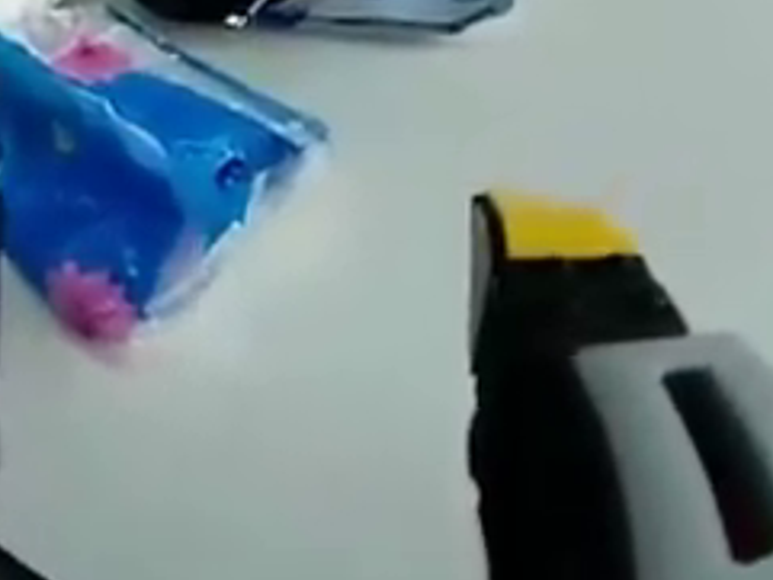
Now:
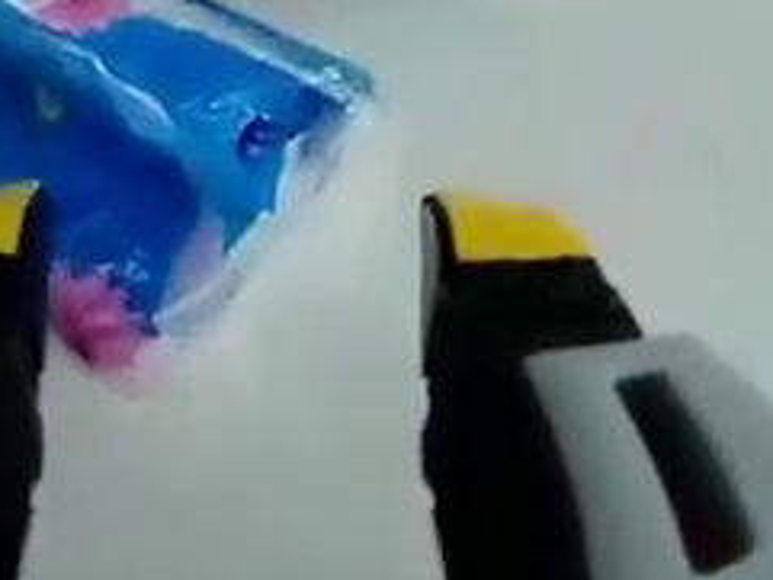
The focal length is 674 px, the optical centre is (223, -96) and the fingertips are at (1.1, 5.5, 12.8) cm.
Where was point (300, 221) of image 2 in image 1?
[262, 238]
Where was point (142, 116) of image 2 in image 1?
[142, 150]
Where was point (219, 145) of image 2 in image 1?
[202, 177]
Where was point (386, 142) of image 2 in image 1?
[337, 182]
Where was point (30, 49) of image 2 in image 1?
[51, 94]
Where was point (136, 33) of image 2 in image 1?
[136, 85]
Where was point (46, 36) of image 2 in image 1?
[63, 83]
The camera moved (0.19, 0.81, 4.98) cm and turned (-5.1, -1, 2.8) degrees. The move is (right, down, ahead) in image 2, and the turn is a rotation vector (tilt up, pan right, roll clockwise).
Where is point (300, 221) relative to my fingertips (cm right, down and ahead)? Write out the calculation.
Match in image 1: (262, 238)
Lens distortion: too large to triangulate
Estimated depth ~ 16.6 cm
Right of the camera ~ 2.1 cm
Down from the camera ~ 8.5 cm
Offset = (right, down, depth) - fingertips = (2.1, 8.5, 16.6) - (1.1, 5.5, 12.8) = (1.0, 3.0, 3.8) cm
Between the fingers? no
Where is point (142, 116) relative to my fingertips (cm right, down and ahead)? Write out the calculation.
Match in image 1: (142, 150)
Lens distortion: too large to triangulate
Estimated depth ~ 16.7 cm
Right of the camera ~ -2.1 cm
Down from the camera ~ 5.5 cm
Offset = (right, down, depth) - fingertips = (-2.1, 5.5, 16.7) - (1.1, 5.5, 12.8) = (-3.2, 0.0, 3.9) cm
Between the fingers? no
